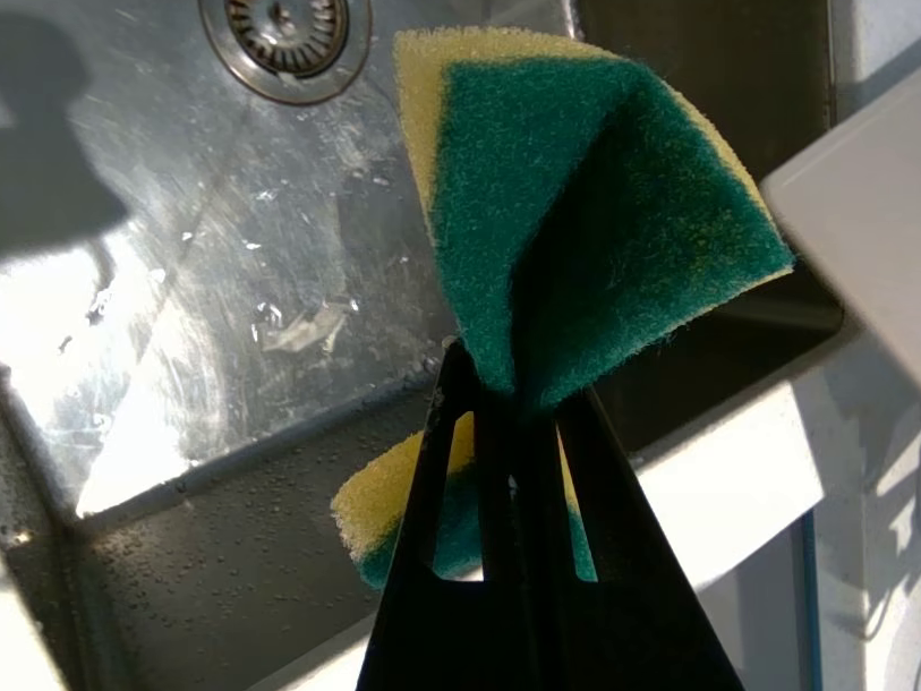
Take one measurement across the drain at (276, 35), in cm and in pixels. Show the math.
Real span ≈ 10.7 cm
Opposite edges: (209, 35), (368, 35)
Span in pixels = 368 - 209 = 159 px
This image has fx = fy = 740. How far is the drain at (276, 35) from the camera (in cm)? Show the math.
Distance from the camera = focal length · real span / span in pixels = 740 · 10.7 / 159 = 49.8 cm
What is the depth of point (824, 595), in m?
0.583
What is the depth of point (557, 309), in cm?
10.5
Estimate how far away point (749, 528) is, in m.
0.451
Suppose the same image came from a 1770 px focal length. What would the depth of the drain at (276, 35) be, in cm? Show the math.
Distance from the camera = focal length · real span / span in pixels = 1770 · 10.7 / 159 = 119.1 cm
